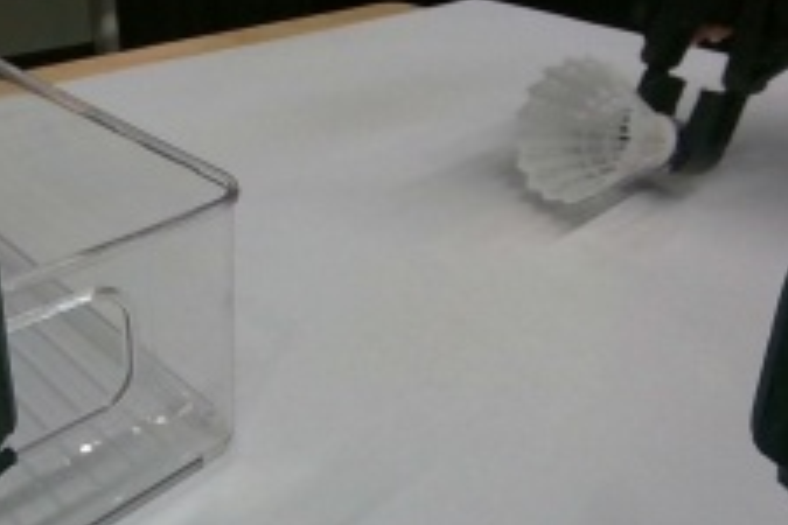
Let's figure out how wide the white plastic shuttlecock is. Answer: 2.5 inches
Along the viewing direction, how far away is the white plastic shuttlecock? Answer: 14.1 inches
